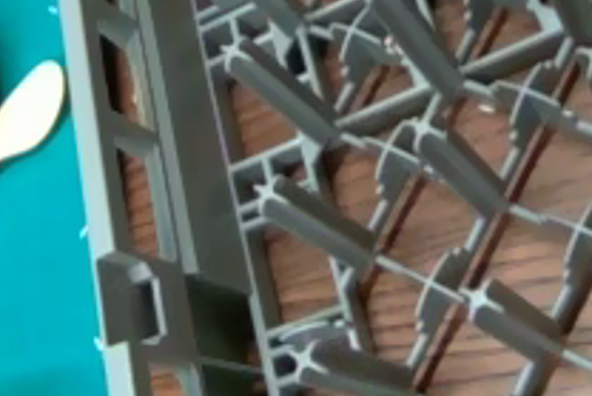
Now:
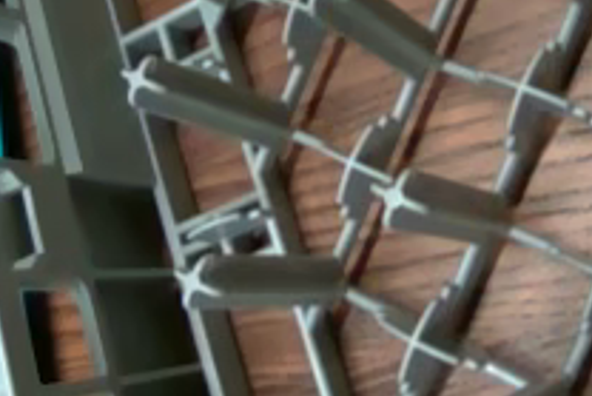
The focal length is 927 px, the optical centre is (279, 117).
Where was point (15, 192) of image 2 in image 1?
[146, 281]
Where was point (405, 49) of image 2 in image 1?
[482, 190]
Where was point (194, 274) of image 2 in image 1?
[306, 353]
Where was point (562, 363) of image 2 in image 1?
out of view
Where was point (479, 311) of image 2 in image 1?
out of view
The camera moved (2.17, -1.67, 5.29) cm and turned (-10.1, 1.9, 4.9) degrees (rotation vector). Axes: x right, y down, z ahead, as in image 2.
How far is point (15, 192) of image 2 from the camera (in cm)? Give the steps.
In image 1: (146, 281)
Lens distortion: small
With the camera's turn undone = (146, 281) rotated by (10.1, -1.9, -4.9) degrees = (124, 128)
Shift in x = 124 - 15 = 109 px
Pixels from centre = 124 - 279 = -155 px
Depth = (focal length × move right - pixels from centre × move ahead) / shift = (927 × 2.17 - (-155) × 5.29) / 109 = (2011.59 - (-819.95)) / 109 = 2831.54 / 109 = 26.0 cm
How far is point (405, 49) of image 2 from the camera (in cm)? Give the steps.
In image 1: (482, 190)
Lens distortion: small
With the camera's turn undone = (482, 190) rotated by (10.1, -1.9, -4.9) degrees = (449, 10)
Shift in x = 449 - 405 = 44 px
Pixels from centre = 449 - 279 = 170 px
Depth = (focal length × move right - pixels from centre × move ahead) / shift = (927 × 2.17 - 170 × 5.29) / 44 = (2011.59 - 899.3) / 44 = 1112.29 / 44 = 25.3 cm
